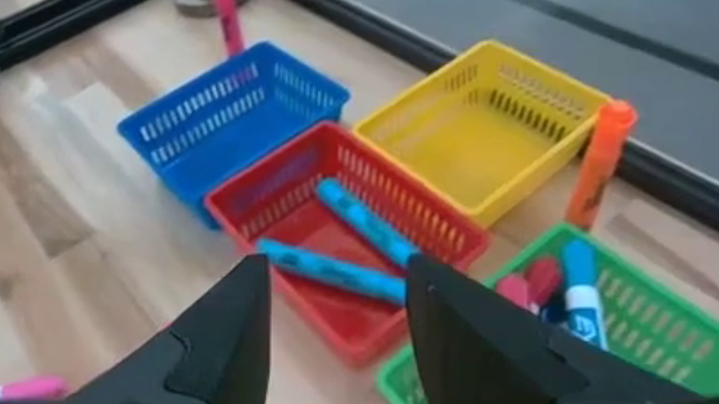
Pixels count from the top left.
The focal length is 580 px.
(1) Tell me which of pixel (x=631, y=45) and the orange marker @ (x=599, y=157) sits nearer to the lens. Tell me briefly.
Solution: The orange marker @ (x=599, y=157), by the look of it.
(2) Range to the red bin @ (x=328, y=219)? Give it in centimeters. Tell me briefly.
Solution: Roughly 43.7 cm.
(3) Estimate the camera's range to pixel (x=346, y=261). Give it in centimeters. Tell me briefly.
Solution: Looks like 41.2 cm.
